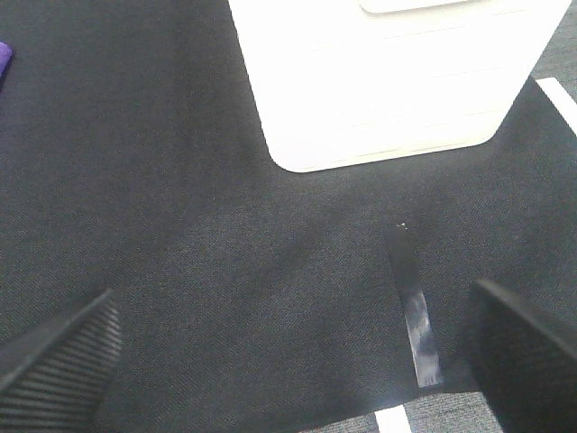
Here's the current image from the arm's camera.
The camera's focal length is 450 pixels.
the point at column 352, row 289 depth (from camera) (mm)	336
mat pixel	column 352, row 302
